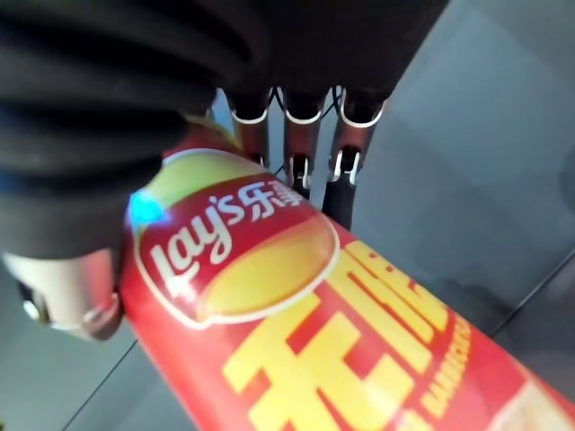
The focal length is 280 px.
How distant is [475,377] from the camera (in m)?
0.06

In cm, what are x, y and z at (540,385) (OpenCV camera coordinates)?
(6.0, 3.5, 6.3)

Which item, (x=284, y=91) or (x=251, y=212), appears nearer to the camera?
(x=251, y=212)

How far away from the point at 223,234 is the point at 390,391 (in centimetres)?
5.1

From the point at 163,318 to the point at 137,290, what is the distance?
1.2cm

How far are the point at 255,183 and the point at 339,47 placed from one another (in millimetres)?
41

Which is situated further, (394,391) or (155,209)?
(155,209)

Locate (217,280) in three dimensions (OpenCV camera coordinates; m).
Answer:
(-0.014, 0.012, 0.069)

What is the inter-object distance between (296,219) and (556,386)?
0.26 m

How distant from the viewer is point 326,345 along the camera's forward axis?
0.06 metres

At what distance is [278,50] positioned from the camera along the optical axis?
6.6cm

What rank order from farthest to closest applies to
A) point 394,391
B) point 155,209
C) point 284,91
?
point 284,91
point 155,209
point 394,391

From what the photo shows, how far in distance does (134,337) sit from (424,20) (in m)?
0.29

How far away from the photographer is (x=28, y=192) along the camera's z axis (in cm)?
4.6

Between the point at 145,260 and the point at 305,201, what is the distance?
4.8 cm

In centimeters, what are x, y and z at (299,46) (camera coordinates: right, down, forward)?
(0.6, -4.2, 6.5)

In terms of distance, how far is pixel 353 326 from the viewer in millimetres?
63

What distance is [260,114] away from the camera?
0.377 ft

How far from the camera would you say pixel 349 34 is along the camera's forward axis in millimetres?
62

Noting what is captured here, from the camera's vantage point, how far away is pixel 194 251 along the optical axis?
0.07 meters

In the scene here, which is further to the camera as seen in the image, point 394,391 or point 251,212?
point 251,212

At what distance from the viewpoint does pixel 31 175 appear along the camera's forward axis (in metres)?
0.04

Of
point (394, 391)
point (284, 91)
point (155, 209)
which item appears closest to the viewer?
point (394, 391)
